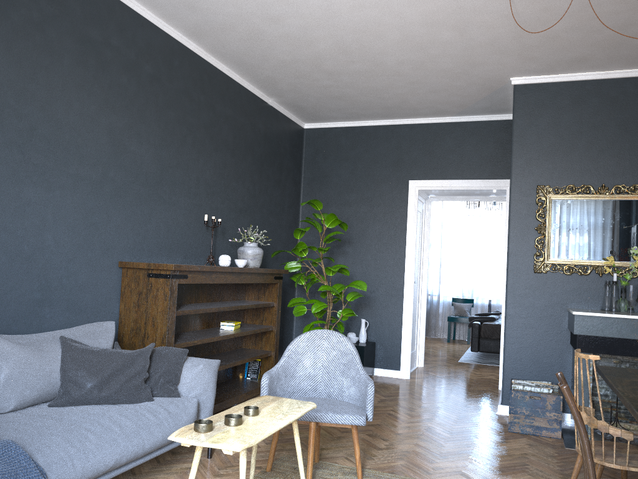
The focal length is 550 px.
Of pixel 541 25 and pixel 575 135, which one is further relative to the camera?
pixel 575 135

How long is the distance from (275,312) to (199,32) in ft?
8.46

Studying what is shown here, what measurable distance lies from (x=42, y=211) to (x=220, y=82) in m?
2.34

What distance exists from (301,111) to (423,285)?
8.94 feet

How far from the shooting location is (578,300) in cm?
472

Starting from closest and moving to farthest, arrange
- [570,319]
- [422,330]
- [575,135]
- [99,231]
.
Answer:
1. [99,231]
2. [570,319]
3. [575,135]
4. [422,330]

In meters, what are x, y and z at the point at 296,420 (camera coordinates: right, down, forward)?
(-0.10, 0.74, 2.40)

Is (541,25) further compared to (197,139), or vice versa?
(197,139)

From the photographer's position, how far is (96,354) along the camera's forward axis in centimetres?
291

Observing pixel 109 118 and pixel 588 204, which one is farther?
pixel 588 204

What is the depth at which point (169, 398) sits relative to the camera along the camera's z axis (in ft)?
10.2

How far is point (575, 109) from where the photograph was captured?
481cm

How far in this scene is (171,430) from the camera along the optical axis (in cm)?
287

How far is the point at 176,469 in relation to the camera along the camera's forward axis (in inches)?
124

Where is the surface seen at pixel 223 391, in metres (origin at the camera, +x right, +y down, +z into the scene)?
(-0.83, 1.24, 4.77)

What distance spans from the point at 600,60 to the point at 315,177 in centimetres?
337

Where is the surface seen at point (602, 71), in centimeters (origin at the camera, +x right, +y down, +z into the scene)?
(242, -151, 471)

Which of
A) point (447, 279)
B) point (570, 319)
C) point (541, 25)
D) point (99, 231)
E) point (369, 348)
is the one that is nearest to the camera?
point (99, 231)

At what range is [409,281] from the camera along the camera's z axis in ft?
20.8

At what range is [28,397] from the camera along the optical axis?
271 centimetres

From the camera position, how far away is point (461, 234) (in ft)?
34.8

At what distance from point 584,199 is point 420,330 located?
119 inches

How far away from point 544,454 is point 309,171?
13.9 ft
